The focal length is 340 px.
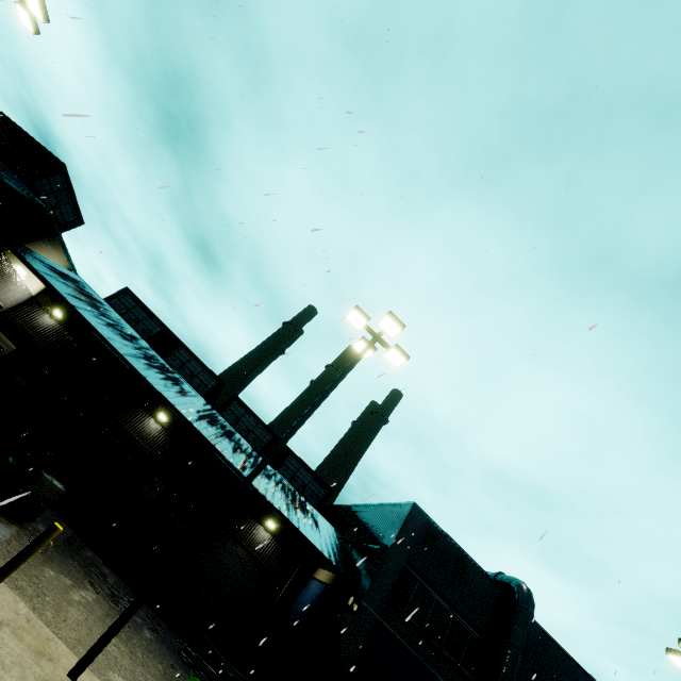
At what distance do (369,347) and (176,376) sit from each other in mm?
16105

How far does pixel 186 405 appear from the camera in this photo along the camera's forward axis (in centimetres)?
1820

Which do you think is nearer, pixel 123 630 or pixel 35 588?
pixel 35 588

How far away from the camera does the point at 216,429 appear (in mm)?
19203

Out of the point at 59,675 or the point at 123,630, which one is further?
the point at 123,630

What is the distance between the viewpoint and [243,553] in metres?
20.3

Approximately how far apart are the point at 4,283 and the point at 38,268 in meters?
4.36

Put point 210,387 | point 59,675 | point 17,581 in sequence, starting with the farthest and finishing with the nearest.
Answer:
point 210,387
point 17,581
point 59,675

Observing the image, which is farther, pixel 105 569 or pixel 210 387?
pixel 210 387

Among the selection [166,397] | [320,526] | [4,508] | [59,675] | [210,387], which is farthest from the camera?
[210,387]

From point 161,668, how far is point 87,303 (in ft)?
56.7

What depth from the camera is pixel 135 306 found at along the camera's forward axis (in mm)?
26625

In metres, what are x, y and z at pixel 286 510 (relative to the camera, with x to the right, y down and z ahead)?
(-2.74, 8.64, 17.34)

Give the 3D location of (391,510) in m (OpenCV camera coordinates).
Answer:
(2.88, 9.67, 19.41)

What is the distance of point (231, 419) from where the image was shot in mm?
25969

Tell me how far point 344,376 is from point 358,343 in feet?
7.01

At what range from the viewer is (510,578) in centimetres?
1828

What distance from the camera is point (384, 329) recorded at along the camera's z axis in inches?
418

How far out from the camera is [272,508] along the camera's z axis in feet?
53.0

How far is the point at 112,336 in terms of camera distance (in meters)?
17.5

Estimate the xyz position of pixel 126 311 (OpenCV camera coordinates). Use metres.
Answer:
(-16.50, -2.25, 26.20)

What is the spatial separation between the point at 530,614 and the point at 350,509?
11464 millimetres

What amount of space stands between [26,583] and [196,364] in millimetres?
20185
